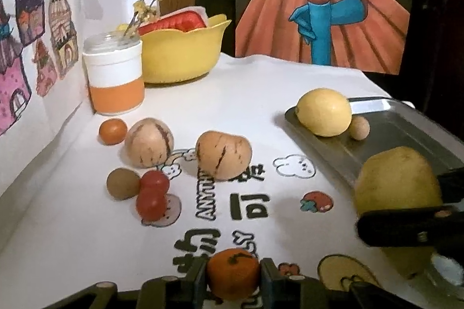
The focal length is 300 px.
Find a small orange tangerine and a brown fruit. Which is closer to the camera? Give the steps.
Small orange tangerine: at (233, 272), depth: about 13.8 cm
Brown fruit: at (122, 182), depth: about 22.9 cm
Depths: 13.8 < 22.9
Closer to the camera: small orange tangerine
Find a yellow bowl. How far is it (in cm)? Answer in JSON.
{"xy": [182, 50], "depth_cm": 40.0}
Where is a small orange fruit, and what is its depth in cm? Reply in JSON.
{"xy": [112, 130], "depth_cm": 30.4}
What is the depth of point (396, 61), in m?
0.846
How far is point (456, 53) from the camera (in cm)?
68.0
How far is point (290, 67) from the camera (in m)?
0.549
